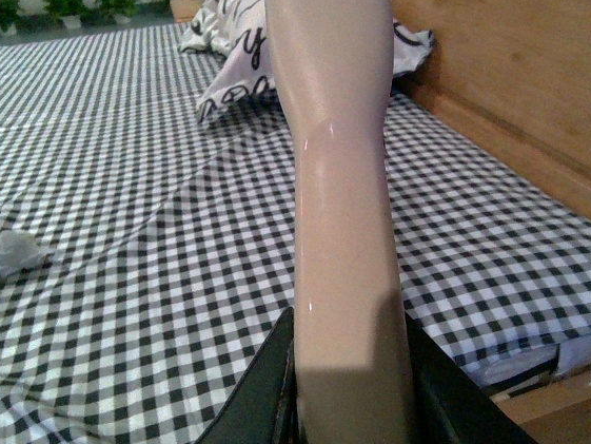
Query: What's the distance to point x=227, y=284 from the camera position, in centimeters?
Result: 42.4 cm.
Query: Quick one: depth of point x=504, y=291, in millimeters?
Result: 382 mm.
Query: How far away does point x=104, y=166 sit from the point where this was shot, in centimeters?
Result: 64.8 cm.
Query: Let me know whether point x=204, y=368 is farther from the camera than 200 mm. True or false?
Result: True.
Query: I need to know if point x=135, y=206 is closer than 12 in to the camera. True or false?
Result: False.
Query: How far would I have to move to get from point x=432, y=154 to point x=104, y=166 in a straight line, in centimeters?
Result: 49.4 cm.
